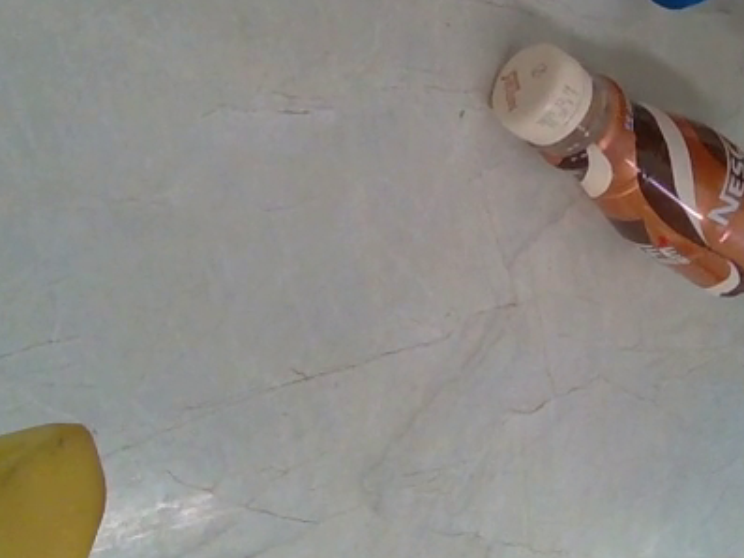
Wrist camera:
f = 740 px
1. To drag the brown bottle at [669, 182] away from the white cap at [540, 100], should I pull it leftward in the picture?
no
2. If this image were projected onto a see-through screen, is the brown bottle at [669, 182] on the left or right for viewers on the projector's side?
right
